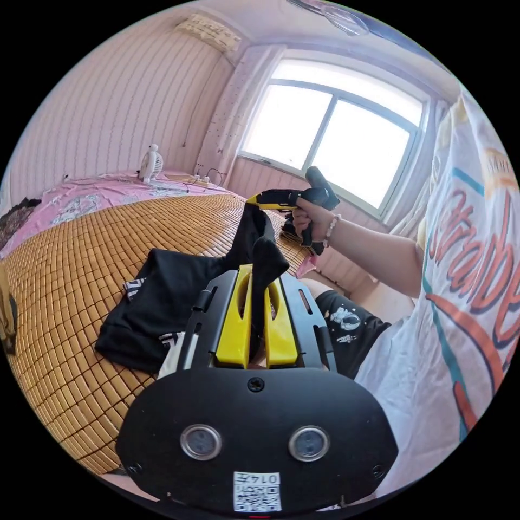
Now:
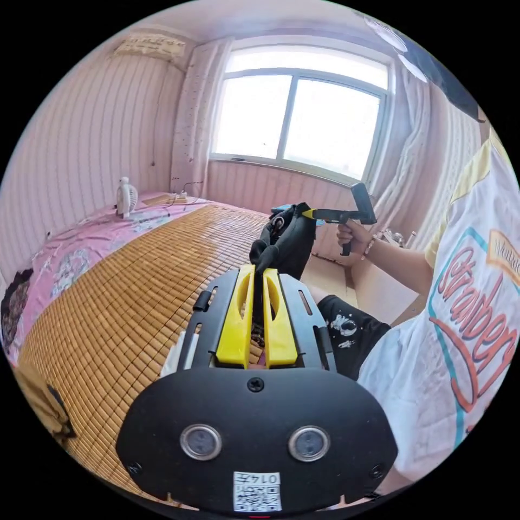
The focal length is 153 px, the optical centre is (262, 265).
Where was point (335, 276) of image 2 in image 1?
hidden
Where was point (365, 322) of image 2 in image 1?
[369, 318]
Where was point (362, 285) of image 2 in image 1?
hidden
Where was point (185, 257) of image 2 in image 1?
[195, 226]
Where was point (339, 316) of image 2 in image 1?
[341, 309]
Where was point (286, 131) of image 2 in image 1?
[317, 147]
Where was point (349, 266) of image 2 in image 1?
[349, 291]
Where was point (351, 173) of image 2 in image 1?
[368, 199]
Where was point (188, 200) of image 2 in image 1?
[209, 185]
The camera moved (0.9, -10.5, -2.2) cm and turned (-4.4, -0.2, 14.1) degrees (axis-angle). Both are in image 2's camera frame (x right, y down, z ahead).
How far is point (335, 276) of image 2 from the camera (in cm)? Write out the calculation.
Match in image 1: hidden, so can't triangulate
Estimated depth ≈ 158.5 cm
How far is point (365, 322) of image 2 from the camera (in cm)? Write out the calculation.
Match in image 1: (369, 318)
Lens distortion: too large to triangulate
Estimated depth ≈ 31.0 cm
